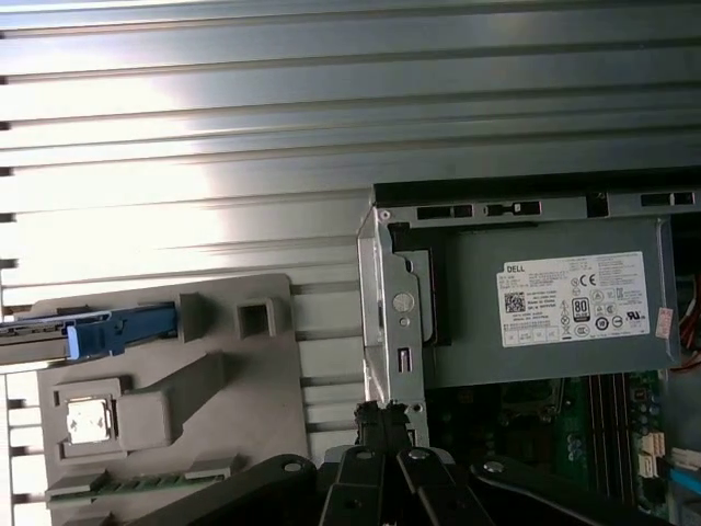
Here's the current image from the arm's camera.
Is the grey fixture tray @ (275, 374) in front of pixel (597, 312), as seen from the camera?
no
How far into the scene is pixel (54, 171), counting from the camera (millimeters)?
roughly 371 millimeters
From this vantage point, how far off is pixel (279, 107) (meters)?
roughly 0.377 meters
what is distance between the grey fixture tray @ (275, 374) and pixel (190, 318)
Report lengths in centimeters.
roughly 8.4 centimeters
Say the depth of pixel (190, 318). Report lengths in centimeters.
roughly 34.2 centimeters
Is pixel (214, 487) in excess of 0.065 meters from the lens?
yes
